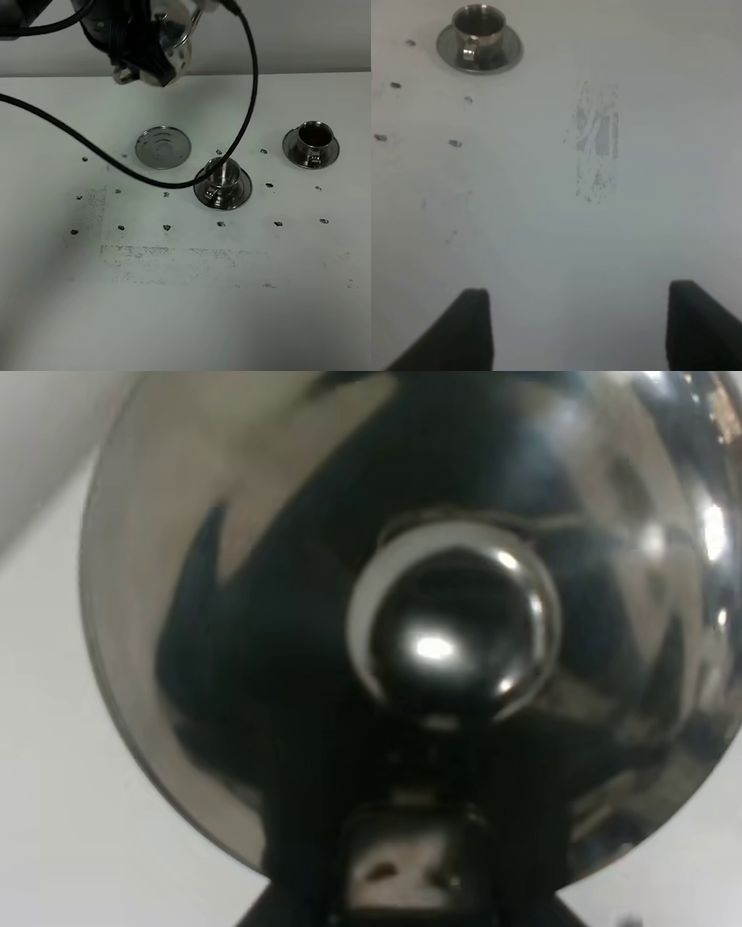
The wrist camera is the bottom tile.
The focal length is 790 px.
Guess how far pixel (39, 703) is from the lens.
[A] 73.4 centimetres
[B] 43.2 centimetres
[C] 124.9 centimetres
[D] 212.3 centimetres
B
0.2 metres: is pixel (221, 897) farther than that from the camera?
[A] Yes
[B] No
A
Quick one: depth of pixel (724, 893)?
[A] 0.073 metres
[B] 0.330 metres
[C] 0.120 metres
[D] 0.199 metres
B
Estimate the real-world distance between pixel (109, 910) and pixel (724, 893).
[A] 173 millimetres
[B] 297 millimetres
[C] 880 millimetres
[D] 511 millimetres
B
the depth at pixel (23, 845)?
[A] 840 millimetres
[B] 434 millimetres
B
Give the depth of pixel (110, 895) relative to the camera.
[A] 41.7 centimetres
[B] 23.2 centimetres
A
